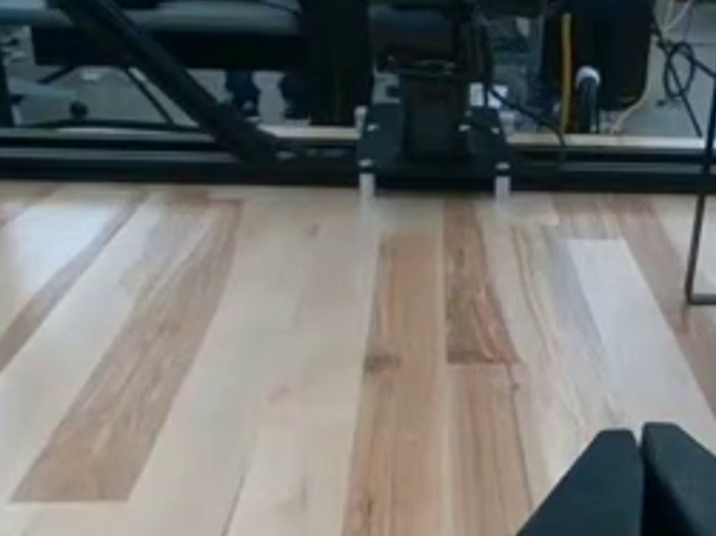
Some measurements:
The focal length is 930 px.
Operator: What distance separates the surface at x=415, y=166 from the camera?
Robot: 74.1cm
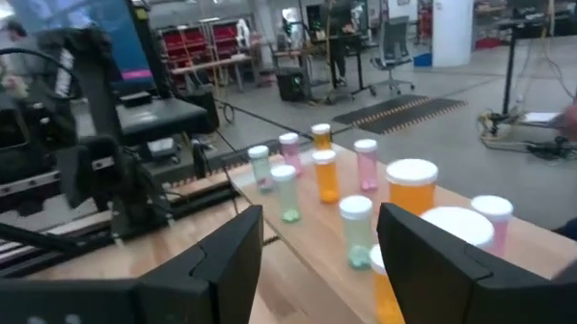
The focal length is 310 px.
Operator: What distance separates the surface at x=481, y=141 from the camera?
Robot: 282.4cm
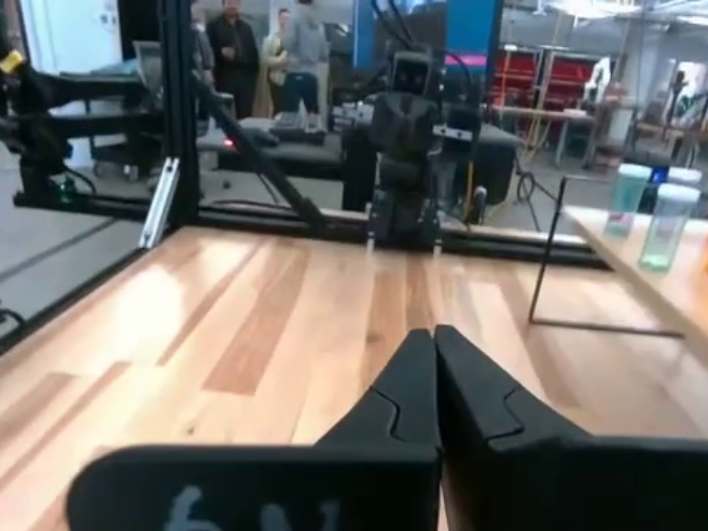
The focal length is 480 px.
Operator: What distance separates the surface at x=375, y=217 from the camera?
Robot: 77.9cm
